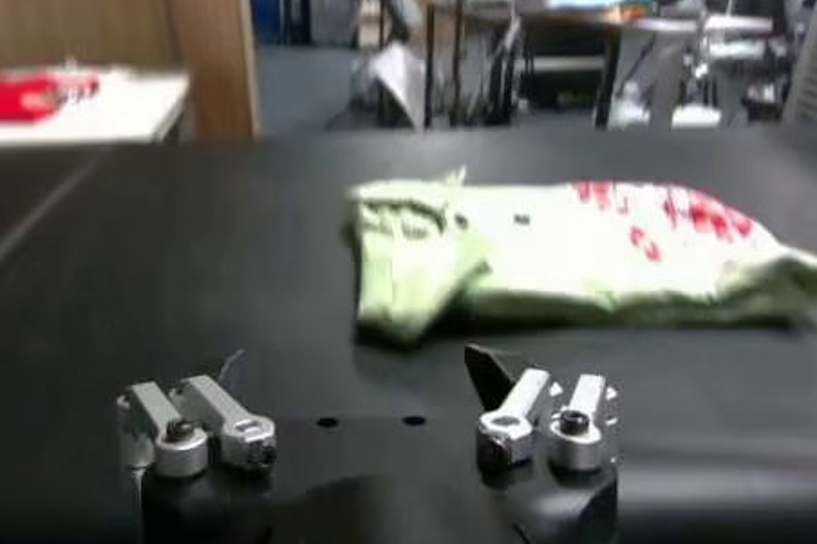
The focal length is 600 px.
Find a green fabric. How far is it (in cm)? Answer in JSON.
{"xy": [501, 252], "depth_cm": 40.4}
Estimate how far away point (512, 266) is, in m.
0.39
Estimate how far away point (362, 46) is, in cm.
618.8
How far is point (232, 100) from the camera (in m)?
1.24
